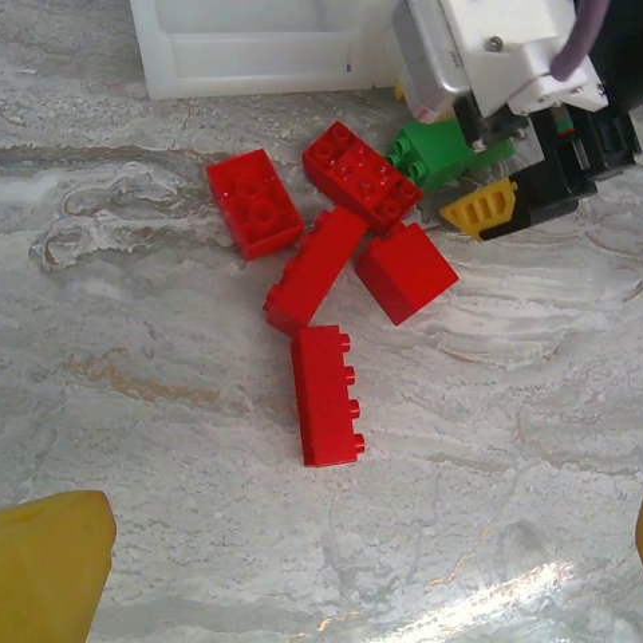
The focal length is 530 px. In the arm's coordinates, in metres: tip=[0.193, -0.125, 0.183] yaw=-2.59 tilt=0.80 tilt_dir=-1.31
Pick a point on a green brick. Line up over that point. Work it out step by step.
Green brick: pixel (433, 148)
Spot straight below the gripper: (274, 502)
Offset right in the image ~ 0.074 m
Offset up in the image ~ 0.185 m
Image right, in the arm's axes = (cos(yaw), sin(yaw)) = (cos(-2.59), sin(-2.59)) = (-0.852, -0.524)
Image up, in the arm's axes = (-sin(yaw), cos(yaw)) = (0.524, -0.852)
Move = offset right * image right + offset up * image up = 0.074 * (-0.852, -0.524) + 0.185 * (0.524, -0.852) = (0.034, -0.196) m
Target = tip + move = (0.193, -0.125) + (0.034, -0.196) = (0.227, -0.321) m
Distance to move = sqrt(0.034**2 + (-0.196)**2) = 0.199 m
Lined up already (within 0.02 m)? 0.199 >= 0.02, so no
